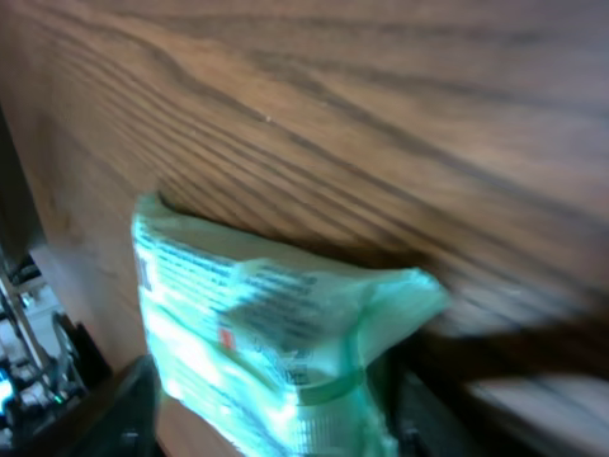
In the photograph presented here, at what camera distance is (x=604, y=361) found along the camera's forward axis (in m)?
0.067

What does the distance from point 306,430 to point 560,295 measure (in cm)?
5.7

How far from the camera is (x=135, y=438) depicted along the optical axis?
8.0 cm

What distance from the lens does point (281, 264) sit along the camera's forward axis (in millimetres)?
99

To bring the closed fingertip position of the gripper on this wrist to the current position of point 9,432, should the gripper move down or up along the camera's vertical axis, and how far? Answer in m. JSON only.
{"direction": "down", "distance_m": 0.702}

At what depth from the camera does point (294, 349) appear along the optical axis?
3.56 inches

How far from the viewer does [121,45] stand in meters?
0.144

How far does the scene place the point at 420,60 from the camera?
70 millimetres

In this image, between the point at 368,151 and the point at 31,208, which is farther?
the point at 31,208

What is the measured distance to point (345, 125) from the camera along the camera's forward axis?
0.282 ft

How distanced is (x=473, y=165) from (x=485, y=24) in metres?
0.021

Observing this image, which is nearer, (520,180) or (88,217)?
(520,180)

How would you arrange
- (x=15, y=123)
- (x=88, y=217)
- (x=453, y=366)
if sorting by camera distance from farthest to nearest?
(x=15, y=123) > (x=88, y=217) > (x=453, y=366)

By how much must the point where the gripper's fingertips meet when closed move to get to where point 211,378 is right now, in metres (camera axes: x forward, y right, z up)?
(0.024, -0.020, -0.010)

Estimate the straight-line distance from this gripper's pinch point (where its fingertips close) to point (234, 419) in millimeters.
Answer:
31

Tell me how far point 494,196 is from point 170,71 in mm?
103

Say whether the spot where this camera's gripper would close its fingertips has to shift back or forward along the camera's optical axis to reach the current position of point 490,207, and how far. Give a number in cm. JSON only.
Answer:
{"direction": "back", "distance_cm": 2.4}

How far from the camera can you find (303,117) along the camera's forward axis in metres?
0.093

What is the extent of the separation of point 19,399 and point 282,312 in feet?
5.956

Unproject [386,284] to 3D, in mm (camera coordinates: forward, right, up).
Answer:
(84, 16, -11)

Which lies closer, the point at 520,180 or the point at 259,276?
the point at 520,180

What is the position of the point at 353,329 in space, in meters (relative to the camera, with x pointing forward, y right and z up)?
(0.086, 0.010, -0.021)

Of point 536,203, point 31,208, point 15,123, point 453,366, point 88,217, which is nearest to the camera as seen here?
point 536,203

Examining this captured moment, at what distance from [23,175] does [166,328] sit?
0.381 metres

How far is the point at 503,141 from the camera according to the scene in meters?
0.066

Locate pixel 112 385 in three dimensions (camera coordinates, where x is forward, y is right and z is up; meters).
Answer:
(0.074, -0.036, -0.029)

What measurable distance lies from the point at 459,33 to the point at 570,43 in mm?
15
